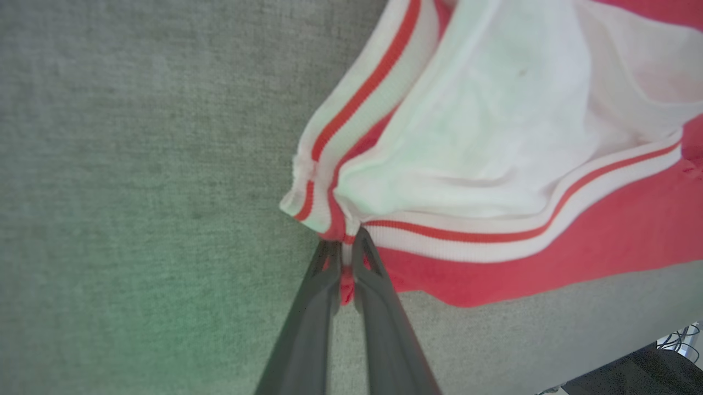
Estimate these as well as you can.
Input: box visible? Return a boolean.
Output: false
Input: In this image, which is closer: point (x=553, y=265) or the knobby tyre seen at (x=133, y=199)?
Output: not in the image
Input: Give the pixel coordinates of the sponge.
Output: not in the image
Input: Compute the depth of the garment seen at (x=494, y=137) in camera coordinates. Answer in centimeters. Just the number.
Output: 9.9
